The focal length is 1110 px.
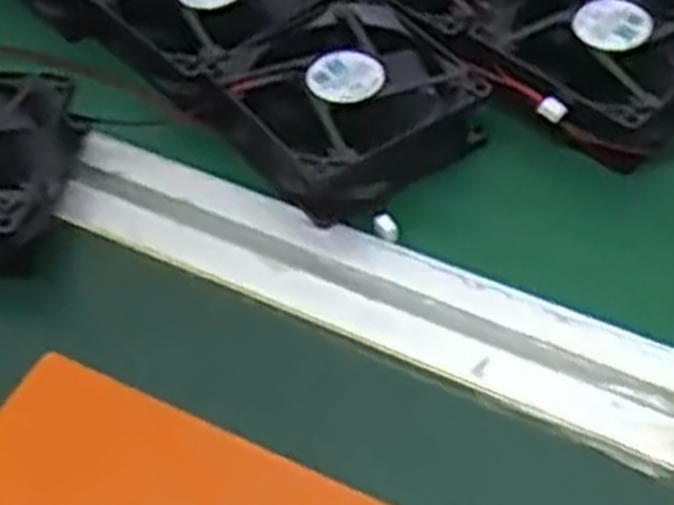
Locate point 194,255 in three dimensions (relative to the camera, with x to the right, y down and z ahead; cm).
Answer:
(-5.2, 0.1, 40.6)

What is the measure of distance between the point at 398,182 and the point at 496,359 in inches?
3.25

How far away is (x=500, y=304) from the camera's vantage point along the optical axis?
14.86 inches

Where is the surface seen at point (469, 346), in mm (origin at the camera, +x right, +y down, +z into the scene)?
(44, 31, 367)

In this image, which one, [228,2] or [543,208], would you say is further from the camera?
[228,2]

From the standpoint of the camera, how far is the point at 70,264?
0.413 metres

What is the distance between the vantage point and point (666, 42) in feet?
1.394

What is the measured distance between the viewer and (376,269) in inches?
15.53

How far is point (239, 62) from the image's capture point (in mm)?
433

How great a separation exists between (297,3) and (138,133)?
83mm

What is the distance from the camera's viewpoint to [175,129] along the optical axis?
0.455 m

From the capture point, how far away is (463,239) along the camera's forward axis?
16.12 inches

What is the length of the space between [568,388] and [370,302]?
74mm

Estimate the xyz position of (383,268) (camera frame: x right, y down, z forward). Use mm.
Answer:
(16, 6, 394)

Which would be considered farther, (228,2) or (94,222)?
(228,2)

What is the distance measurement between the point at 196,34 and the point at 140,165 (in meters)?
0.055

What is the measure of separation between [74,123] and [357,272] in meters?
0.128

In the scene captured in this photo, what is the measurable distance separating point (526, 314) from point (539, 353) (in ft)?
0.051

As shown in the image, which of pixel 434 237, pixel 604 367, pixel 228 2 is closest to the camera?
pixel 604 367

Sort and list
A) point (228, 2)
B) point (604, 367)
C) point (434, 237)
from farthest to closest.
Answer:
point (228, 2)
point (434, 237)
point (604, 367)

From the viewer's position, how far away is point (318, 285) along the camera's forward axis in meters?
0.394

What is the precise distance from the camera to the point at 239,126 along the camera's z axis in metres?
0.429
